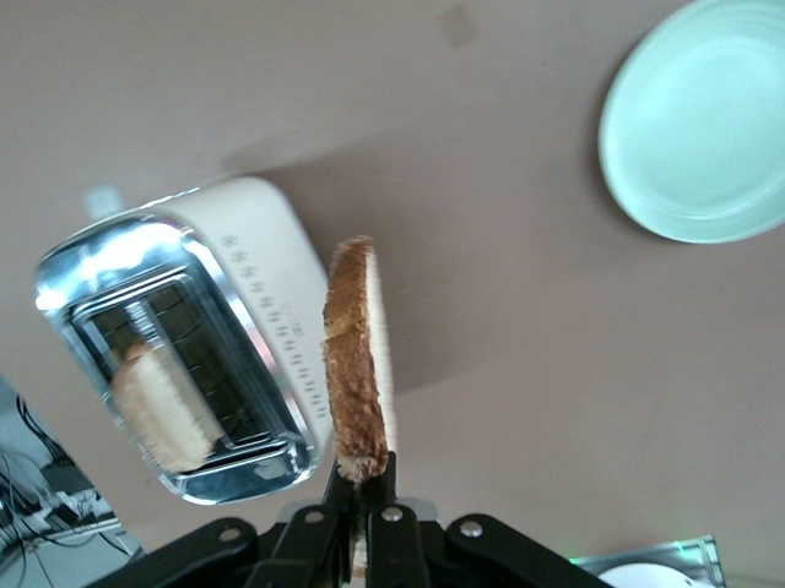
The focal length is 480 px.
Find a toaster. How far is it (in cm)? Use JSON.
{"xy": [202, 278], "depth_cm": 32.4}
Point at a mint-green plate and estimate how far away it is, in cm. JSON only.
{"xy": [693, 113], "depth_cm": 40.3}
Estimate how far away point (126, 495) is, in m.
0.674
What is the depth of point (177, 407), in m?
0.357
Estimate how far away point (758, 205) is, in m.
0.418
